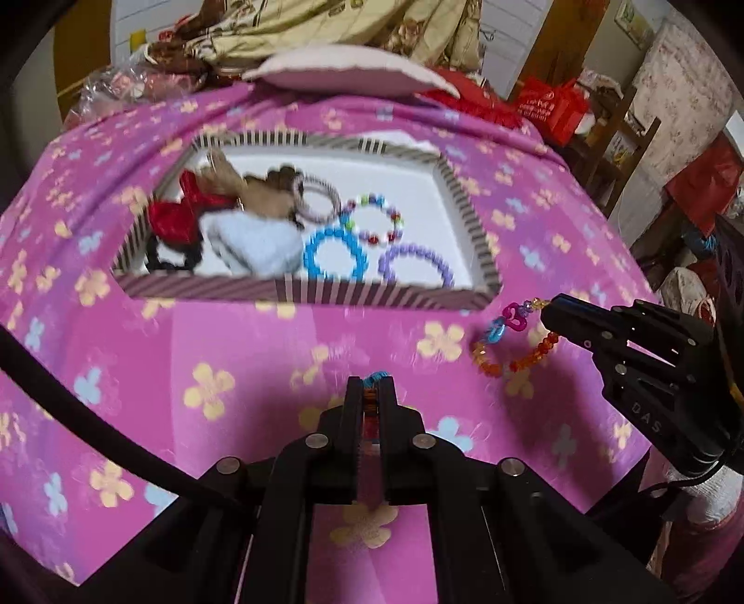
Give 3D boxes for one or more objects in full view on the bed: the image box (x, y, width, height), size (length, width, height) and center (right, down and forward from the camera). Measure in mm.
- striped rectangular box: [112, 131, 390, 179]; [359, 249, 31]; [-69, -106, 266] mm

